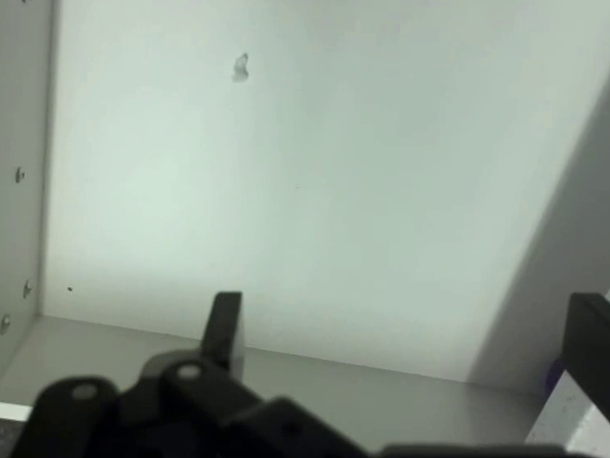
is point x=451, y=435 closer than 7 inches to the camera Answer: No.
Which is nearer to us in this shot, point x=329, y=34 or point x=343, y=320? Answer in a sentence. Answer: Point x=329, y=34 sits closer.
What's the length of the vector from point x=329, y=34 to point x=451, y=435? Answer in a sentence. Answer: It comes to 11 inches.
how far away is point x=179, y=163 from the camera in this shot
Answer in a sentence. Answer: That's 16 inches.
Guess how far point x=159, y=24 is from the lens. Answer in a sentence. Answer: It's 14 inches away.
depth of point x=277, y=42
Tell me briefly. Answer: Depth: 14 inches.
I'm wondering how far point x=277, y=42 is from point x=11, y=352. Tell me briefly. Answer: About 10 inches apart.
